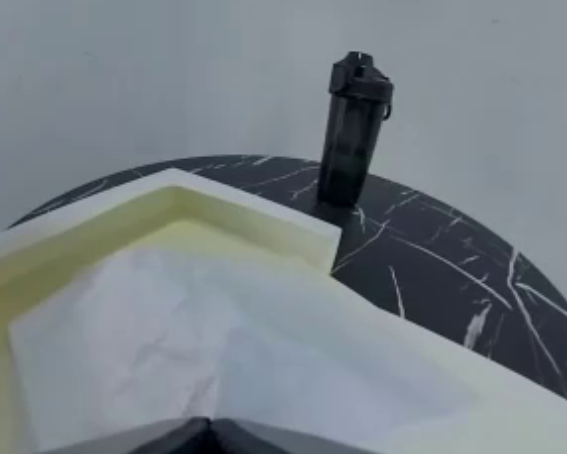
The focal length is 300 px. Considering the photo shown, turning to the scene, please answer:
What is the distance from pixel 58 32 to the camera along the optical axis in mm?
733

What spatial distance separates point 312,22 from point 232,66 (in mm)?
327

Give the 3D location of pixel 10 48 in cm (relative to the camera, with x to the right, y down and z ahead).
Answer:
(-78.1, -60.5, 63.4)

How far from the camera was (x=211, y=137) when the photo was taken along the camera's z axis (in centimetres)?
116.6

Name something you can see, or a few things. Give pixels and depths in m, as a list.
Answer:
- dark bottle [355,133]: 0.430 m

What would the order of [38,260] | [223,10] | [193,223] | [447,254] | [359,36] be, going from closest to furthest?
[38,260], [193,223], [447,254], [359,36], [223,10]

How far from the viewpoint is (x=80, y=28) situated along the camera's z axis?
2.568 feet

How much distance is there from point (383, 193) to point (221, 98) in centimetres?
76.7

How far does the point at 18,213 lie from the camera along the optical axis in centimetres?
80.8

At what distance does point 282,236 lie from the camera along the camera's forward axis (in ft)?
0.953

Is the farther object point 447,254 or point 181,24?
point 181,24

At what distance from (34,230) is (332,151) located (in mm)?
401

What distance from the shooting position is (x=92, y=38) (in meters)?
0.827

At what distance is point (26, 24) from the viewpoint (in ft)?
2.120

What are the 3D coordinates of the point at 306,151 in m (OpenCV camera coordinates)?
(0.071, -0.225, 0.924)

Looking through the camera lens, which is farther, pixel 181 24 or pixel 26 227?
pixel 181 24

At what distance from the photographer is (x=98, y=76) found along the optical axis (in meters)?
0.891

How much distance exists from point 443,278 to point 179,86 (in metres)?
1.189
